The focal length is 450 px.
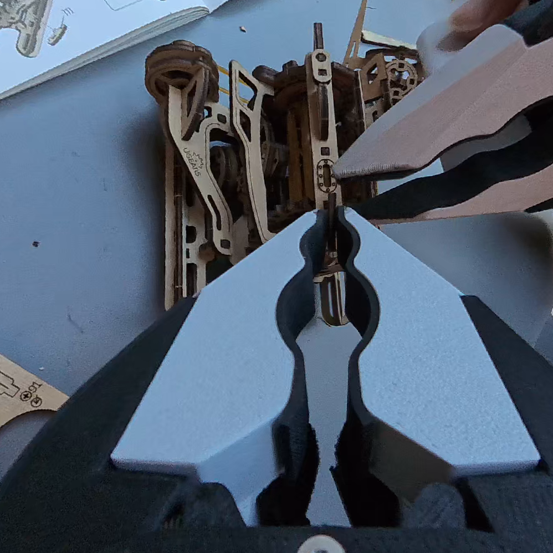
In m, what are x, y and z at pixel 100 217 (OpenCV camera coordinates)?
(-0.069, -0.026, 0.194)

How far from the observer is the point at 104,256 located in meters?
0.19

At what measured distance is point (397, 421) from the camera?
0.226 ft

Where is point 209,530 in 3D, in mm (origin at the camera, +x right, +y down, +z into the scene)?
(-7, 30, 57)

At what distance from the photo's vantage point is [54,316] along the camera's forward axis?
0.18m

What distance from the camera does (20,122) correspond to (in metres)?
0.18

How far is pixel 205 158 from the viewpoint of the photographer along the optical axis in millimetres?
184

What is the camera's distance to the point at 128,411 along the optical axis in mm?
77

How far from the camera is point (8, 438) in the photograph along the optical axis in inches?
6.51

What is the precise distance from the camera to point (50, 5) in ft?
0.62

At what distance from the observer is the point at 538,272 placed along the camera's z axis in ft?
1.26
